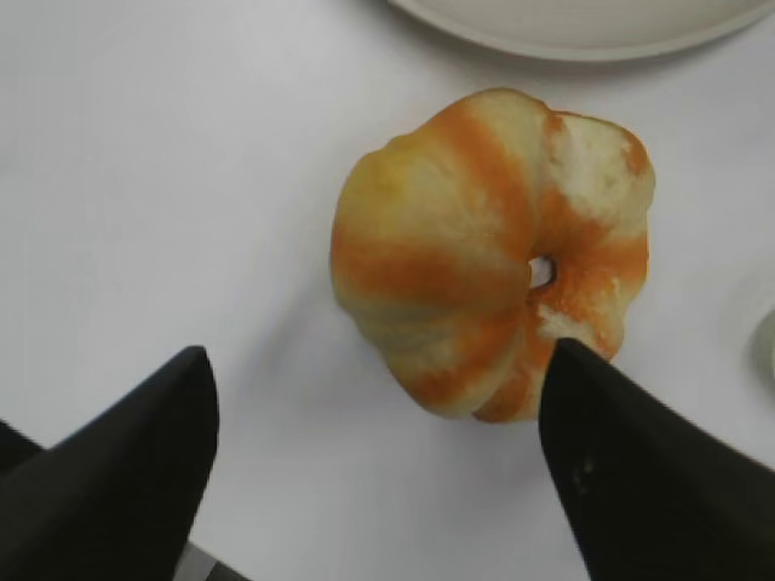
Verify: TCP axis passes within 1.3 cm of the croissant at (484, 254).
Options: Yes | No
No
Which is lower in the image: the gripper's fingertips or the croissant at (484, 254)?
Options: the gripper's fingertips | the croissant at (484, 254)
the gripper's fingertips
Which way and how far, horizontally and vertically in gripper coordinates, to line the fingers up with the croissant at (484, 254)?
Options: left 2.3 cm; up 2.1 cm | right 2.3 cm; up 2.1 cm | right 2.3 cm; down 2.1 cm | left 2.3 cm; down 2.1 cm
right 2.3 cm; up 2.1 cm
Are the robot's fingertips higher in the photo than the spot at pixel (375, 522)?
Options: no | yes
yes
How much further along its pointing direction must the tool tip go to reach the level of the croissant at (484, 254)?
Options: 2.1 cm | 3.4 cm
2.1 cm
